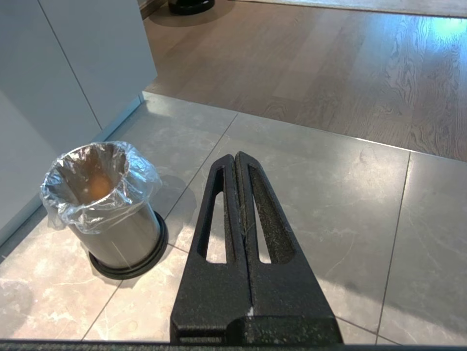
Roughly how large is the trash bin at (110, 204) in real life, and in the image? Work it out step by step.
True span ≈ 35.9 cm
Endpoints: (60, 156), (162, 253)
Span in pixels = √((162 - 60)² + (253 - 156)²) = 141 px
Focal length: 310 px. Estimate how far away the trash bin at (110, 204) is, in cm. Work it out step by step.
Depth = focal length · true span / span in pixels = 310 · 35.9 / 141 = 78.9 cm
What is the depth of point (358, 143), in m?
1.006
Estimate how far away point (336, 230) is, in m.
0.822
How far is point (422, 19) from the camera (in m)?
1.449
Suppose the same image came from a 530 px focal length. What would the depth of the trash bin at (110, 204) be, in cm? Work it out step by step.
Depth = focal length · true span / span in pixels = 530 · 35.9 / 141 = 134.9 cm
